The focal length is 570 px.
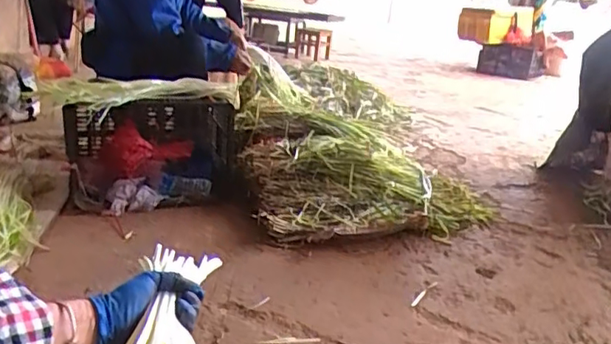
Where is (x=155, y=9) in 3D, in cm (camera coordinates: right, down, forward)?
(-52.5, -56.6, 198.9)

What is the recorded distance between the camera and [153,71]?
201.5cm

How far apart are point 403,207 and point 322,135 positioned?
0.418 metres

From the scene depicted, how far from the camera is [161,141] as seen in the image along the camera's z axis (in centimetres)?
194.4

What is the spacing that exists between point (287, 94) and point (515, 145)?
102.2 centimetres

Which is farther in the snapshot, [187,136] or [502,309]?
[187,136]

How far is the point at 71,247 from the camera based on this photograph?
1484 millimetres

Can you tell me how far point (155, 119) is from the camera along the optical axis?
1.947 m

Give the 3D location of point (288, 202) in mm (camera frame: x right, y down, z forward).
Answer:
(-48, 89, 1645)

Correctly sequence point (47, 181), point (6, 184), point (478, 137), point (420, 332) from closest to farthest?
point (420, 332) < point (6, 184) < point (47, 181) < point (478, 137)

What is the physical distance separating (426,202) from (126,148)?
0.942 meters

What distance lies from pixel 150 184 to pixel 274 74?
812mm

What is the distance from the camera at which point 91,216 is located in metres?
1.616

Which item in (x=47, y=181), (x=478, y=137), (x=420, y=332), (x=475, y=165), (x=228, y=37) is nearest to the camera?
(x=420, y=332)

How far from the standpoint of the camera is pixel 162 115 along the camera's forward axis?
76.52 inches

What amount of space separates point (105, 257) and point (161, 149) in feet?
1.717

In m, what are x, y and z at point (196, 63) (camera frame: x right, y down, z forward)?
(-0.362, -0.362, 1.891)

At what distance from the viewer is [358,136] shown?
1947mm

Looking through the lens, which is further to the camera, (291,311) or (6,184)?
(6,184)

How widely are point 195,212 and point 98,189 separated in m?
0.323

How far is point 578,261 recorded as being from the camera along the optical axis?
1609 mm

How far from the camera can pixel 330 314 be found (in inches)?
50.26

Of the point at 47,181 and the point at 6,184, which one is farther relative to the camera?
the point at 47,181
